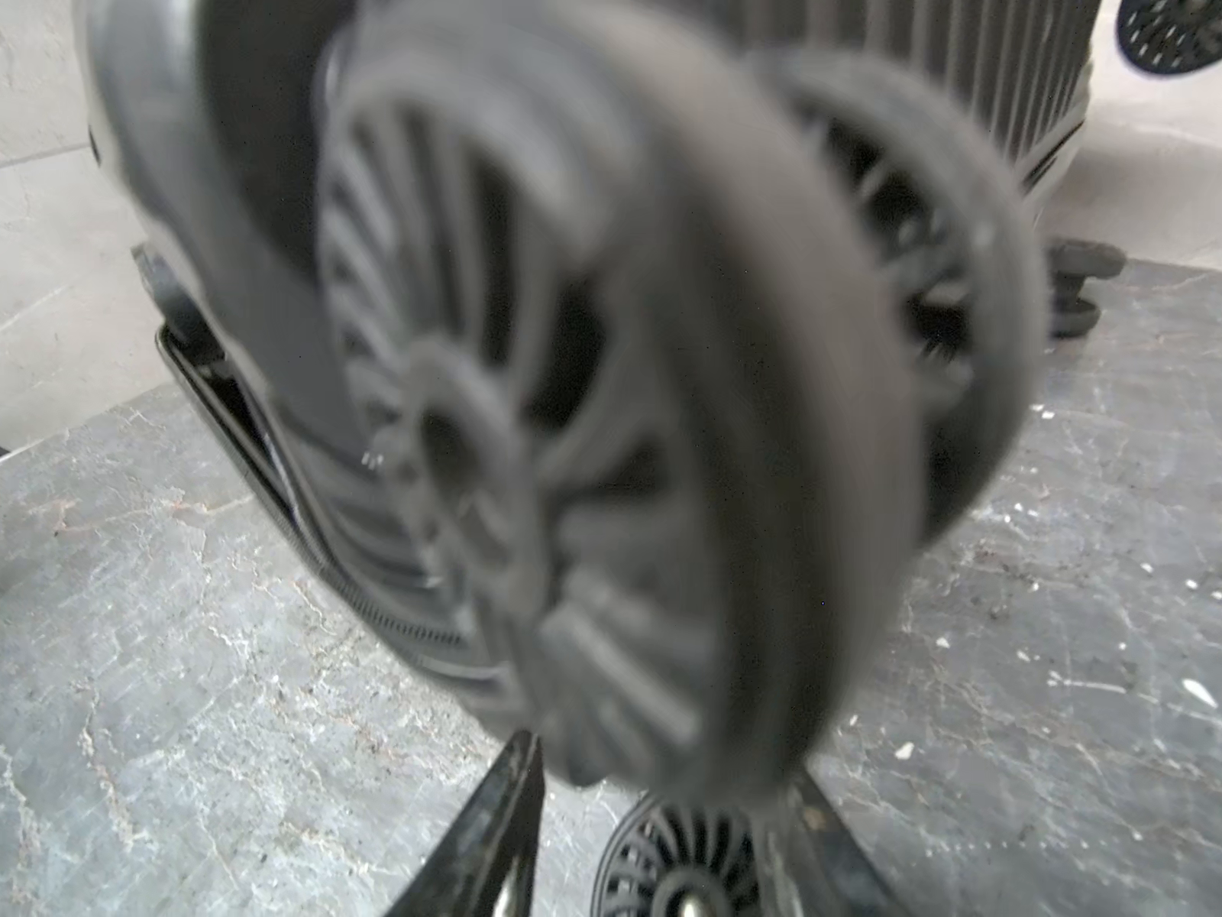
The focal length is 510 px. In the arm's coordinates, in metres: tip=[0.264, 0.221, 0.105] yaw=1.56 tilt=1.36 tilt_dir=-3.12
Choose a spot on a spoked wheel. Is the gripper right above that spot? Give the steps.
Spoked wheel: at (1175, 36)
Spot straight below the gripper: (700, 903)
Error right in the picture: about 0.293 m
Error up in the picture: about 0.319 m
Picture right, in the arm's axes = (cos(yaw), sin(yaw)) = (cos(1.56), sin(1.56)) = (0.011, 1.000)
Picture up, in the arm's axes = (-sin(yaw), cos(yaw)) = (-1.000, 0.011)
Move = error right * picture right + error up * picture up = 0.293 * (0.011, 1.000) + 0.319 * (-1.000, 0.011) = (-0.316, 0.297) m
Goal = tip + move = (0.264, 0.221) + (-0.316, 0.297) = (-0.052, 0.518) m
Length of the move = sqrt((-0.316)^2 + 0.297^2) = 0.434 m
Lined up (within 0.02 m)? 0.434 >= 0.02, so no
